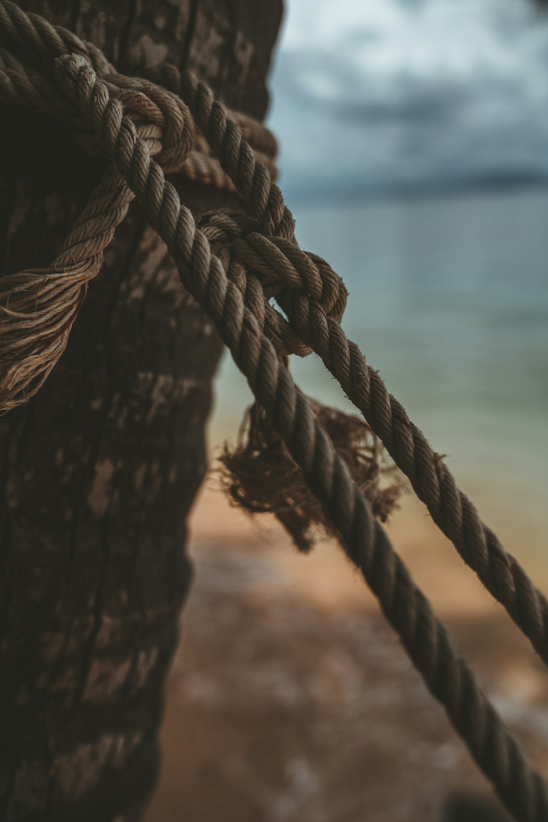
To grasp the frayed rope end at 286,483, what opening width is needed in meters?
0.085 m
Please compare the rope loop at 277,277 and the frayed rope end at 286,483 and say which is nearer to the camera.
the rope loop
